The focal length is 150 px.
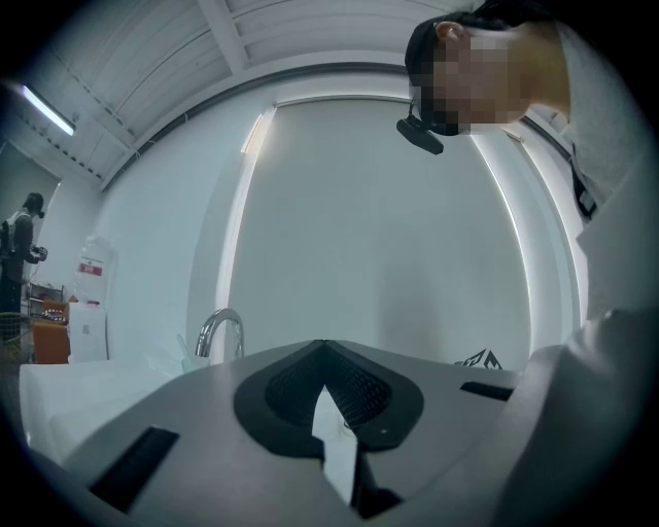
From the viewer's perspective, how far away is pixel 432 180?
0.638 m

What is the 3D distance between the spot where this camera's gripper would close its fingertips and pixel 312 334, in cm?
46.5

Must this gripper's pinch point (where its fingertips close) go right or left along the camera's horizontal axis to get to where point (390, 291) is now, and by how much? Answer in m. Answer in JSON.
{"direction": "right", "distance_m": 0.216}

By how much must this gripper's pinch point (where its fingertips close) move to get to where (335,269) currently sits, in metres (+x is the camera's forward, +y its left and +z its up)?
(0.463, -0.014, 0.033)

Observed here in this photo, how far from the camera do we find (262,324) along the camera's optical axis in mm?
545

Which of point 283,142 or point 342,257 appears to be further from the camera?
point 283,142

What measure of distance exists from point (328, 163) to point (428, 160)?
1.816 feet

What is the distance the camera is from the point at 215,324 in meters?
0.217

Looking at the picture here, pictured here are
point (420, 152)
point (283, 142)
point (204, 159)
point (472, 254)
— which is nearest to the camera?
point (472, 254)

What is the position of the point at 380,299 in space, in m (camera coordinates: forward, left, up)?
(0.535, -0.184, -0.127)

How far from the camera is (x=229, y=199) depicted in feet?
1.991

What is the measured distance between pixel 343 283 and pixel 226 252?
51.7 centimetres

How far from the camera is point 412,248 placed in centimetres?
56.8

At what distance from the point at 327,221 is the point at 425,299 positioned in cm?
48.8

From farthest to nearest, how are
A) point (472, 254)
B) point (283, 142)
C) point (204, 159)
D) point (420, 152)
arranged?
point (283, 142), point (420, 152), point (204, 159), point (472, 254)

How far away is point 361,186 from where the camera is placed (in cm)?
65.1

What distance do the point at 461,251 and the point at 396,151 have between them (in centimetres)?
61.1

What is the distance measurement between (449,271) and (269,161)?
104.1cm

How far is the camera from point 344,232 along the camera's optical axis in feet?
1.986

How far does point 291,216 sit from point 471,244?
31.95 inches

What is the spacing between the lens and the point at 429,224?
0.585 m

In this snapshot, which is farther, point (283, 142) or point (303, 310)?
point (283, 142)

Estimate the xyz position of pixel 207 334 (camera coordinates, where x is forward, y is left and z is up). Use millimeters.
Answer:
(198, 194, -112)

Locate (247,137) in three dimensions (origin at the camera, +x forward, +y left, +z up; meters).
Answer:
(0.676, 0.464, 0.722)

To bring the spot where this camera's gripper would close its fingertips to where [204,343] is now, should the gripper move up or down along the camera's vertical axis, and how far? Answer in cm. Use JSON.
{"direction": "down", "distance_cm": 7.2}

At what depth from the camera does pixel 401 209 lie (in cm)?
61.1

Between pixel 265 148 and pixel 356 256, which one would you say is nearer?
pixel 356 256
